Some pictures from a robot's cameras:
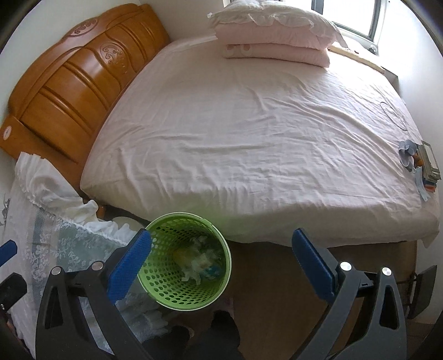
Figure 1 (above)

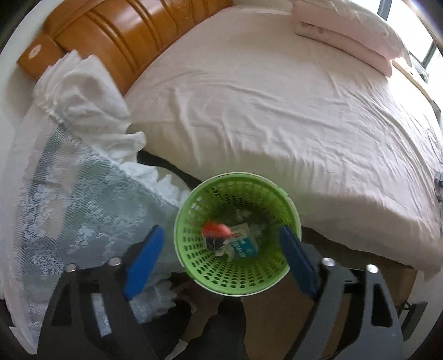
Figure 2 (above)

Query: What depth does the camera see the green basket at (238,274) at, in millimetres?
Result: 415 mm
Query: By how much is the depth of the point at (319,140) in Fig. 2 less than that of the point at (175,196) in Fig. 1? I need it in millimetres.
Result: 93 mm
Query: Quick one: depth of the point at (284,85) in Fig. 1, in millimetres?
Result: 650 mm
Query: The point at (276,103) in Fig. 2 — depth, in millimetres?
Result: 449 mm
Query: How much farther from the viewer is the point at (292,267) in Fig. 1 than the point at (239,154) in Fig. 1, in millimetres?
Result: 271 mm
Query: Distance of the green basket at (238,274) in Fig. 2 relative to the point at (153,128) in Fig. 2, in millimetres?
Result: 493 mm
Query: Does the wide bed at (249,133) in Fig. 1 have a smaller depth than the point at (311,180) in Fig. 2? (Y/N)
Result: N
